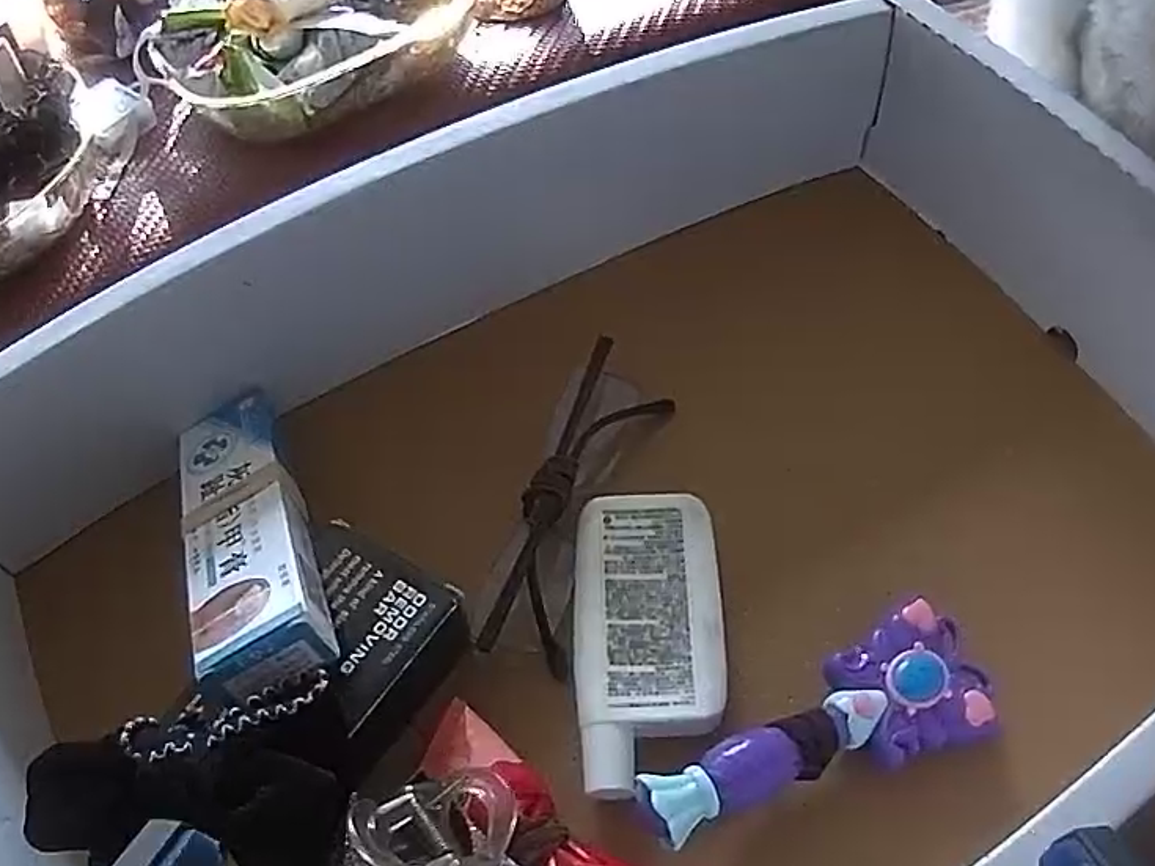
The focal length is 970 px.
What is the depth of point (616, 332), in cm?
40.5
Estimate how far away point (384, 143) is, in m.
0.60
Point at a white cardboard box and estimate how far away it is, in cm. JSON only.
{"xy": [371, 230], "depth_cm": 33.9}
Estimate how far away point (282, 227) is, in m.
0.32
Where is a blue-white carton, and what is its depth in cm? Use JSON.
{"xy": [245, 560], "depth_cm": 29.0}
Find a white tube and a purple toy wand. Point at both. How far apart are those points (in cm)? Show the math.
White tube: pixel (649, 615), depth: about 32.3 cm
Purple toy wand: pixel (827, 717), depth: about 29.5 cm
Offset across the image: about 6.3 cm
Depth offset = 32.3 - 29.5 = 2.8 cm
Total distance = sqrt(offset across the image^2 + depth offset^2) = sqrt(6.3^2 + 2.8^2) = 6.9 cm
